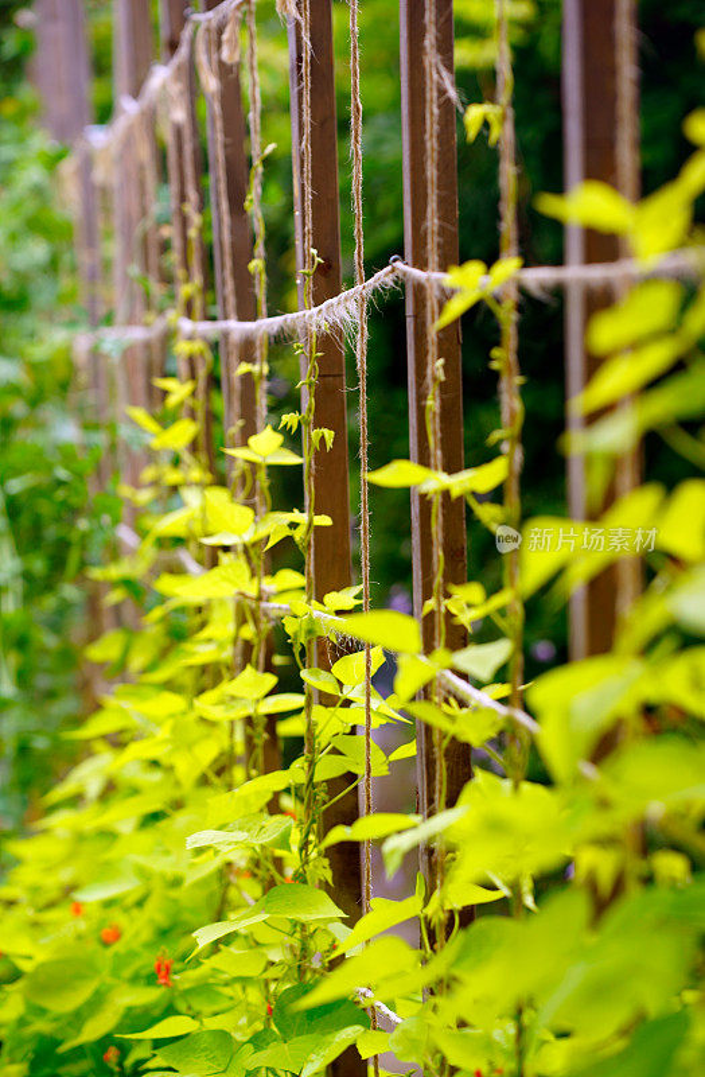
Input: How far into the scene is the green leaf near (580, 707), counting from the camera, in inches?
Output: 41.0
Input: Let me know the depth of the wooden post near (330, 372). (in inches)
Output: 67.8
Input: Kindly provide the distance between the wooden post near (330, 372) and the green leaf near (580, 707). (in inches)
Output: 29.8
